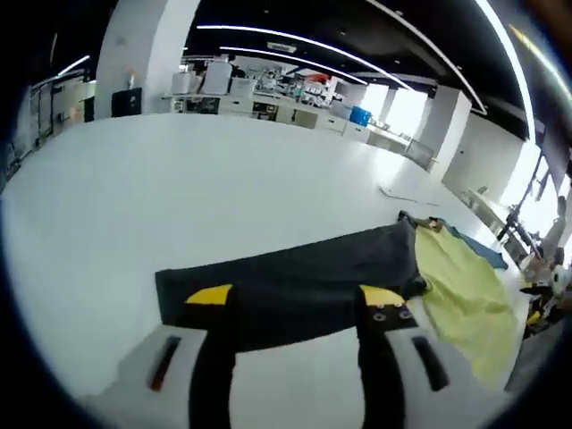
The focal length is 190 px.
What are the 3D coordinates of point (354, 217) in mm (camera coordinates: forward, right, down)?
(314, 104, 16)

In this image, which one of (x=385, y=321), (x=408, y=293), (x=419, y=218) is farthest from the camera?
(x=419, y=218)

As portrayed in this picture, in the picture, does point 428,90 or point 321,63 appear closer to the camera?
point 428,90

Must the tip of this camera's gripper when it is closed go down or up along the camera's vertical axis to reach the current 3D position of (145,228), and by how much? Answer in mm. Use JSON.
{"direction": "up", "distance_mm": 26}

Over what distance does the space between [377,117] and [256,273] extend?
6.892 m

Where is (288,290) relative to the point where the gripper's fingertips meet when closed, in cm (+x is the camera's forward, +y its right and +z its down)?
(4.7, -0.3, 3.0)

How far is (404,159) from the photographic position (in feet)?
3.311

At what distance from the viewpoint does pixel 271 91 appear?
4.973m

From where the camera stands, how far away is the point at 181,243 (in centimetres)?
18.4

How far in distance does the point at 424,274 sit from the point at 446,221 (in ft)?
1.128

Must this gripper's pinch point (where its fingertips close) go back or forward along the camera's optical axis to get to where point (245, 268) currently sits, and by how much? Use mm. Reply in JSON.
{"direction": "forward", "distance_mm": 57}

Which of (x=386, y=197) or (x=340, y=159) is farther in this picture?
(x=340, y=159)

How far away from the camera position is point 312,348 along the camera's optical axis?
0.129 m

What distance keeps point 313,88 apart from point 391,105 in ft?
8.913

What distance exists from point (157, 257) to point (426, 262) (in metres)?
0.379

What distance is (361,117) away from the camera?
2372 millimetres

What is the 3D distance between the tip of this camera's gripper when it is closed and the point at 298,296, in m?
0.057

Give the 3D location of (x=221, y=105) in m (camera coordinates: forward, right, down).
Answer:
(1.759, -0.818, -1.158)

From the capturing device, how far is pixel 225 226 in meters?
0.225

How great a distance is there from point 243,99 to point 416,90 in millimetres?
5375

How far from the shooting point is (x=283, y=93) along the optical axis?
511.5cm

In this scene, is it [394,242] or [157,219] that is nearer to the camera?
[157,219]

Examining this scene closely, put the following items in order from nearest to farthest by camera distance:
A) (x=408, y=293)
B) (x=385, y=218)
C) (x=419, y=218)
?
(x=408, y=293) < (x=385, y=218) < (x=419, y=218)

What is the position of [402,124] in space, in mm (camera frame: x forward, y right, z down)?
(4636, 3310, -2563)

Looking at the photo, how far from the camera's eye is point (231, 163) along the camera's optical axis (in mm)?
375

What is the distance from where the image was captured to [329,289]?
18.3 cm

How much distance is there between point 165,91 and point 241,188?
261.3 cm
